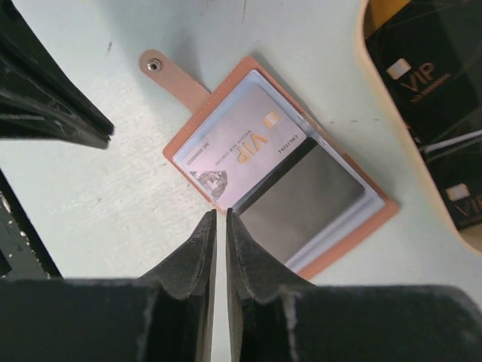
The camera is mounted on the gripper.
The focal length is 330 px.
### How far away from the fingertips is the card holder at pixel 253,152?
roughly 105 mm

